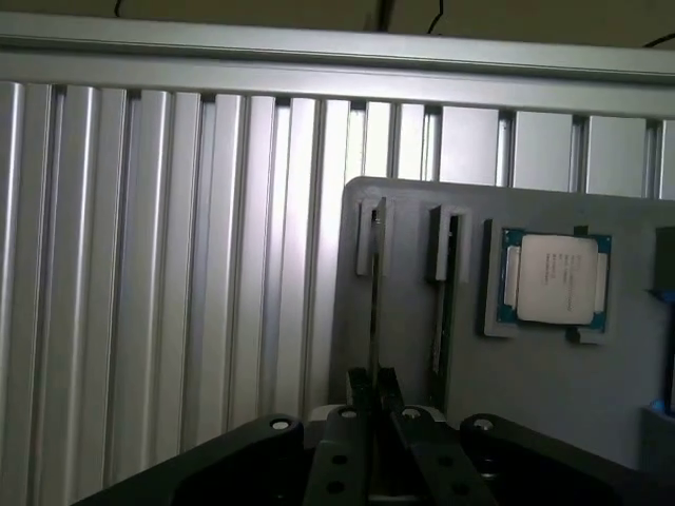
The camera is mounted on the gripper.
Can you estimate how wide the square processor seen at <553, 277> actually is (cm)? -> Something like 5.2 centimetres.
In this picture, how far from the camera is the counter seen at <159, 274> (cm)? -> Depth: 21.9 centimetres.
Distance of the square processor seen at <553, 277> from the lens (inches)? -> Roughly 7.8 inches from the viewpoint.
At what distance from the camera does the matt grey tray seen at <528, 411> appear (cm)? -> 21.1 centimetres from the camera.
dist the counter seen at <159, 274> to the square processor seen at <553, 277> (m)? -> My estimate is 0.199 metres.
